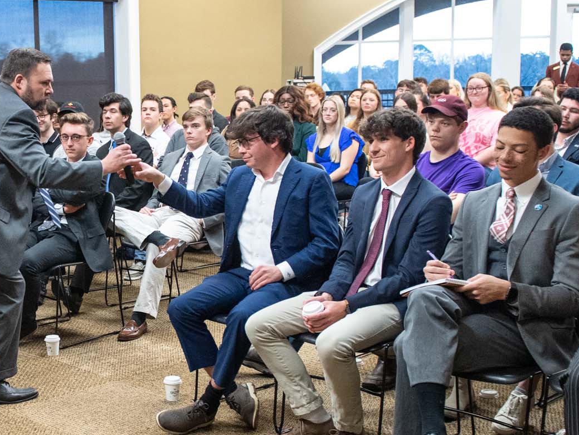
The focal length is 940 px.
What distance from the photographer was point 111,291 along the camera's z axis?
6.23m

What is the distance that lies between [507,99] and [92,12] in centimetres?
432

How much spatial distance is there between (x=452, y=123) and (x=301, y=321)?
1.32 m

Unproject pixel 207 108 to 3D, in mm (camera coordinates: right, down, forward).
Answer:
(-560, -735, 6358)

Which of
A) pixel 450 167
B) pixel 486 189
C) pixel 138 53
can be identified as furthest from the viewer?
pixel 138 53

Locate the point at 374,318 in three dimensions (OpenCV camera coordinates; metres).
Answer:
(0.28, 0.34, 3.21)

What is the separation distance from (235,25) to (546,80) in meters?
3.27

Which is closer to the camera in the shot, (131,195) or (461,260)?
(461,260)

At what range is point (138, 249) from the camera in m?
5.33

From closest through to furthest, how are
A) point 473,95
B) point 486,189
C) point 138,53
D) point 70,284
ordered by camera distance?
point 486,189 → point 70,284 → point 473,95 → point 138,53

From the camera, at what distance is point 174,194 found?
391 cm

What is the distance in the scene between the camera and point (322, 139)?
7061 mm

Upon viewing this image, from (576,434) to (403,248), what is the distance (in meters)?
0.90

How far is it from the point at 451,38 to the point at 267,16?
385cm

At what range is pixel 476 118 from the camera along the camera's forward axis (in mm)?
6364

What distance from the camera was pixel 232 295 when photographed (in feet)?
12.0

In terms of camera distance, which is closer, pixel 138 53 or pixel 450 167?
pixel 450 167

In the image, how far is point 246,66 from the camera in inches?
411

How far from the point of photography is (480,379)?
116 inches

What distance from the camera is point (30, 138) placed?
3.73 m

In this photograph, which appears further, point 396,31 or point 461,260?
point 396,31

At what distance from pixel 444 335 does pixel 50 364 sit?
234cm

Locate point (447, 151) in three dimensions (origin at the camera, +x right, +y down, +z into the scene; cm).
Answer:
(69, -29, 431)
